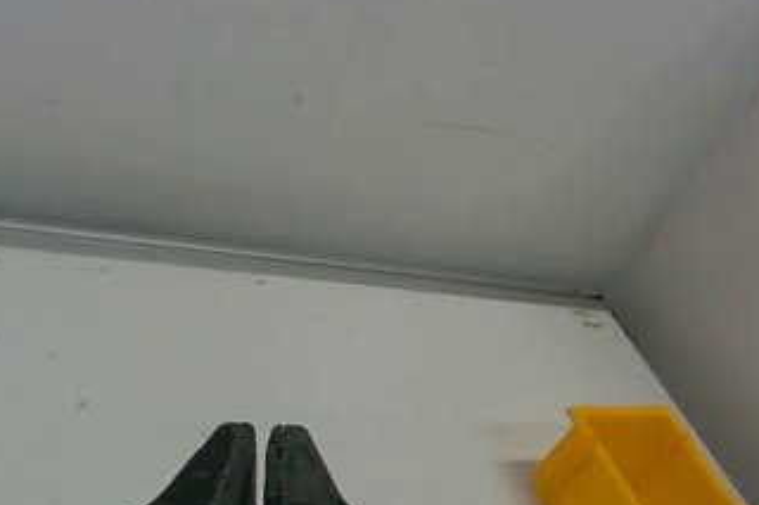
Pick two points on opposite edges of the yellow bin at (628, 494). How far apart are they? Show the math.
True size ≈ 15.7 cm
Endpoints: (537, 494), (731, 494)
Apparent size = 731 - 537 = 194 px
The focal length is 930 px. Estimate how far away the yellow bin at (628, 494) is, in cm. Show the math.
Depth = focal length · true size / apparent size = 930 · 15.7 / 194 = 75.3 cm
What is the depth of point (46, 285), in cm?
68.8
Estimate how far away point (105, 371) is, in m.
0.648
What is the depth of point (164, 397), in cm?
65.2
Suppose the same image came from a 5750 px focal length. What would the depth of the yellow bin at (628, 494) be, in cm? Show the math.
Depth = focal length · true size / apparent size = 5750 · 15.7 / 194 = 465.3 cm
